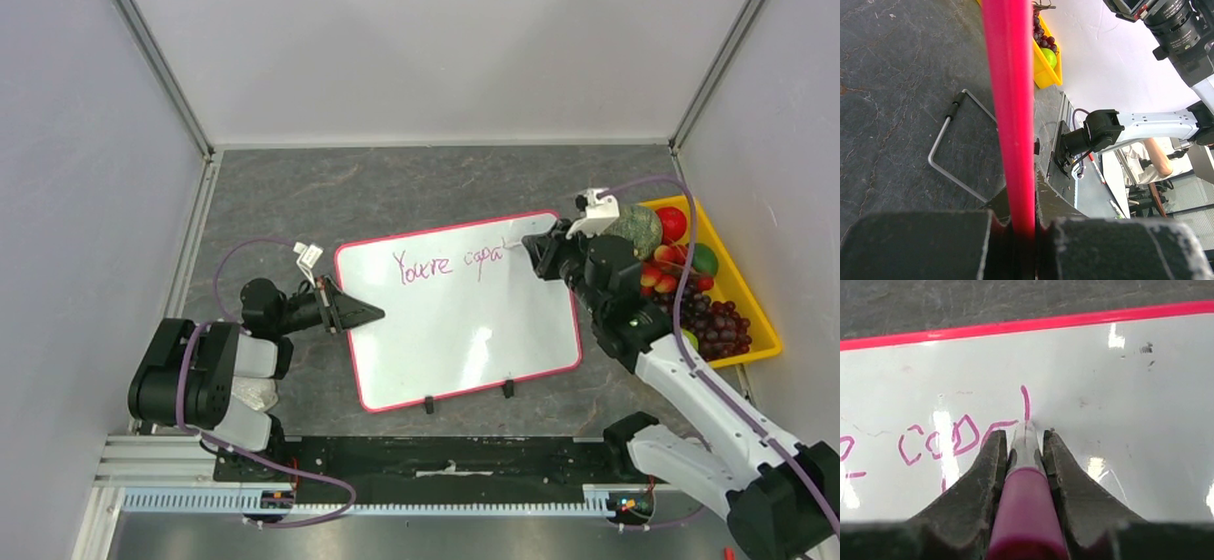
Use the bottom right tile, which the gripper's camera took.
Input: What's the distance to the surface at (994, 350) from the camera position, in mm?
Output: 222 millimetres.
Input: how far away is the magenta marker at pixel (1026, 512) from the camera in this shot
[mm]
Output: Close to 84 millimetres.
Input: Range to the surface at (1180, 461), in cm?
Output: Roughly 20.8 centimetres from the viewpoint.
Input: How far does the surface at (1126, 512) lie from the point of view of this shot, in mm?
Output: The camera is 85 millimetres from the surface at (1126, 512).
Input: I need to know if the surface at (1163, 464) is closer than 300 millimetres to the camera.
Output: Yes.
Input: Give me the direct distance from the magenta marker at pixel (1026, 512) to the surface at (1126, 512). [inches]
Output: Around 0.8 inches.
